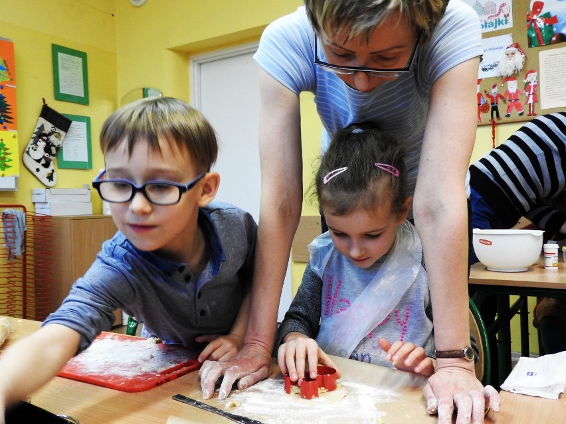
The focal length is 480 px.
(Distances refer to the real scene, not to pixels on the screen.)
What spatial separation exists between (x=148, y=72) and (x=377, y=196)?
3305 millimetres

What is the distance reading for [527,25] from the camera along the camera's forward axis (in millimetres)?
2625

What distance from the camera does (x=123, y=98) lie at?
4.05m

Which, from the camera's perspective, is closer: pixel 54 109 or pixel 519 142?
pixel 519 142

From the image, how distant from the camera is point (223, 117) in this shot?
3775 mm

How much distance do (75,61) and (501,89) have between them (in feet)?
10.0

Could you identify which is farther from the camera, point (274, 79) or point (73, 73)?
point (73, 73)

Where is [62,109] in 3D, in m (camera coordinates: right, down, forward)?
(-1.66, -0.77, 3.62)

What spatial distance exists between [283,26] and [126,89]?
131 inches

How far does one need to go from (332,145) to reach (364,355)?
487 mm

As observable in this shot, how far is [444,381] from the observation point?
746 mm

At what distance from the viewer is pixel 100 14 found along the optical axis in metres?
3.94

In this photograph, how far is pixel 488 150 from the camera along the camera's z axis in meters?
2.78

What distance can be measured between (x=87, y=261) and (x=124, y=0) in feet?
7.25

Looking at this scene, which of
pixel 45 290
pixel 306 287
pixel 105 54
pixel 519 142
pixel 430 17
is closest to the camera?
pixel 430 17

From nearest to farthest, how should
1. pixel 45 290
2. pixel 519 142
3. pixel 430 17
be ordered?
pixel 430 17, pixel 519 142, pixel 45 290

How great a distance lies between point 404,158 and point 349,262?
0.29 metres

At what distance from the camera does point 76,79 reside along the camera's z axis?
3717 mm

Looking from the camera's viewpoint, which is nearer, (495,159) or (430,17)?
(430,17)

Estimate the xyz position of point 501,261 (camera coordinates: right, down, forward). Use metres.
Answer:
(0.85, 0.19, 1.85)

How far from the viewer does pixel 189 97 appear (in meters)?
3.90

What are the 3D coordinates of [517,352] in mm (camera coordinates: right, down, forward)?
(1336, 797, 2727)

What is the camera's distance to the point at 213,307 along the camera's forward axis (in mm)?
1085
